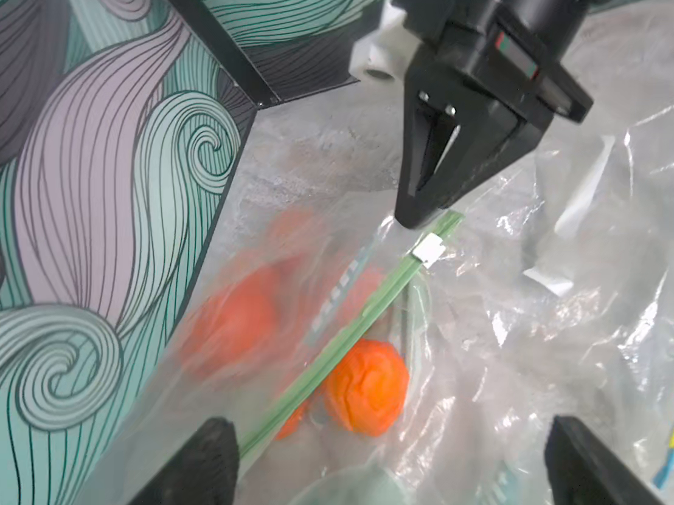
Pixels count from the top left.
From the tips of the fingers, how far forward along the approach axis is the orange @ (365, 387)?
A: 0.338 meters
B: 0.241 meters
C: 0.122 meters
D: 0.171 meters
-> D: 0.171 meters
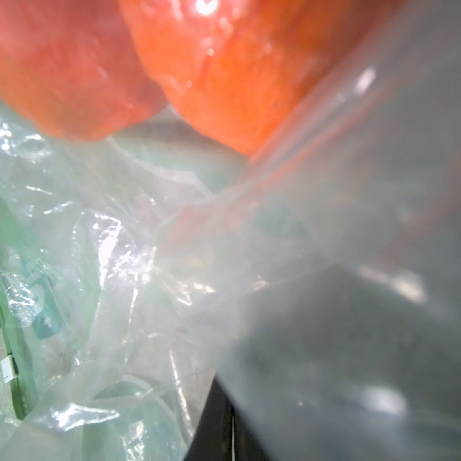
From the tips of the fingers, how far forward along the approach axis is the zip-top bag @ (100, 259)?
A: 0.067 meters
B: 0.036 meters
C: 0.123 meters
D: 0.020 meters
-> B: 0.036 meters
